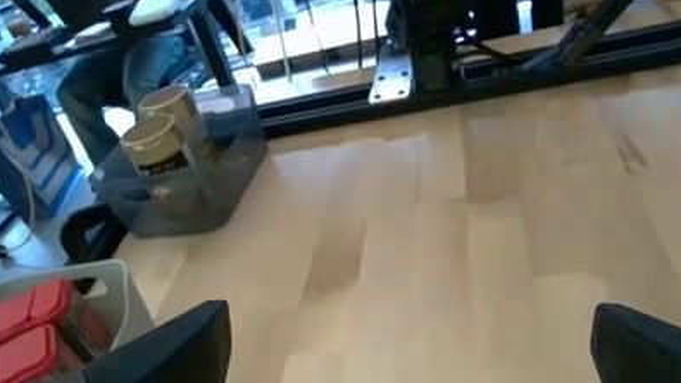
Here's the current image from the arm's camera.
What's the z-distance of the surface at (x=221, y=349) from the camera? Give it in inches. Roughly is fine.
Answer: Roughly 4 in.
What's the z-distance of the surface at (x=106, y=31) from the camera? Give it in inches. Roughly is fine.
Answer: Roughly 80 in.
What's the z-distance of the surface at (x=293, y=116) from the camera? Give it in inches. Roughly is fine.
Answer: Roughly 29 in.
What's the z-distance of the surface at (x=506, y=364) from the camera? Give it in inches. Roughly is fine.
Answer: Roughly 14 in.
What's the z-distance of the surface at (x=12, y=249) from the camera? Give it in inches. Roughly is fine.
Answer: Roughly 101 in.
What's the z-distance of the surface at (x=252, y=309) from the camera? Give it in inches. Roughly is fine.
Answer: Roughly 19 in.
